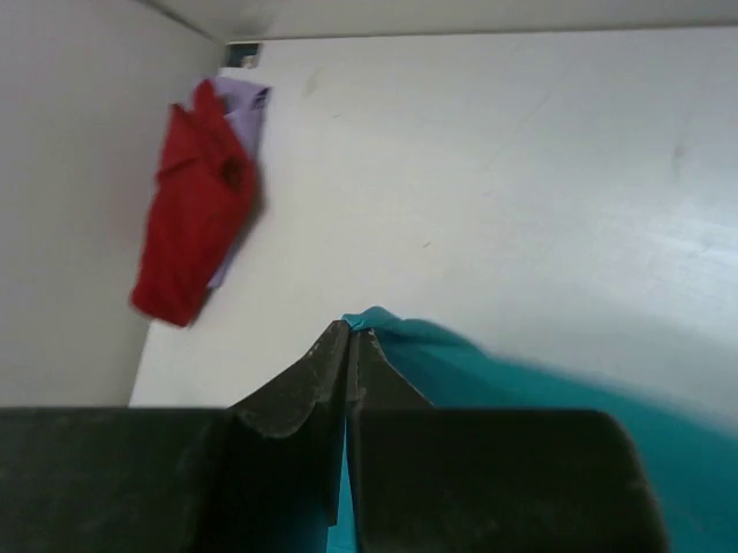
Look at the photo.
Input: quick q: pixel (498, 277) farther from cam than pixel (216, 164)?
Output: no
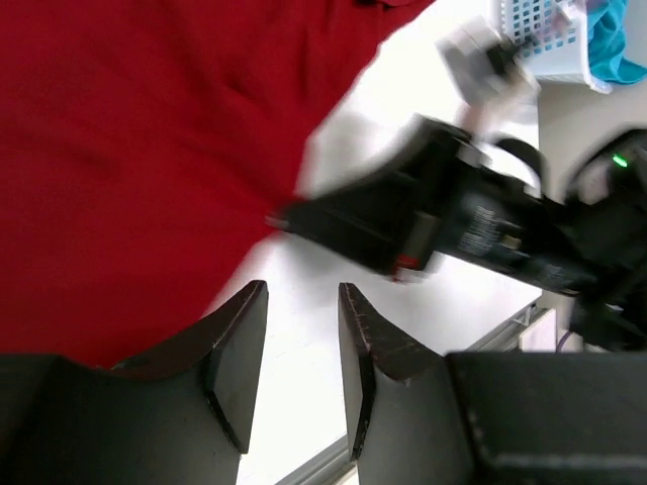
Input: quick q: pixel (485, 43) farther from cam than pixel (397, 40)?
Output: no
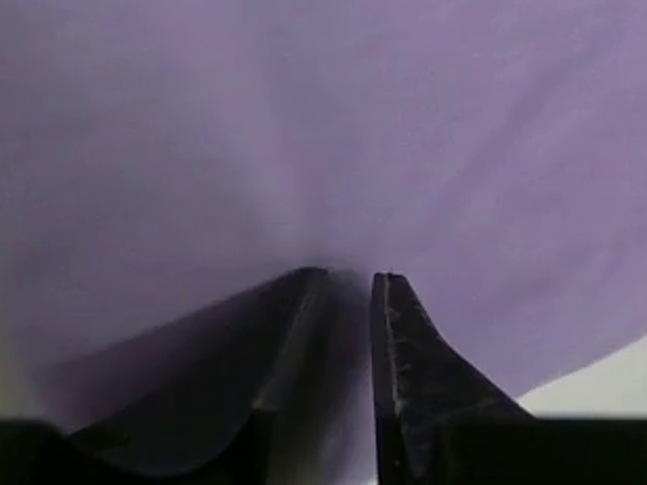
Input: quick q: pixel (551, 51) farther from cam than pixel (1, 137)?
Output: yes
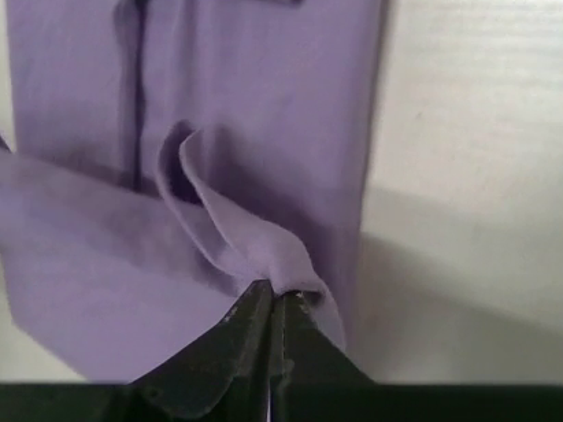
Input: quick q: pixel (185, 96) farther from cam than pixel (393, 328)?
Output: yes
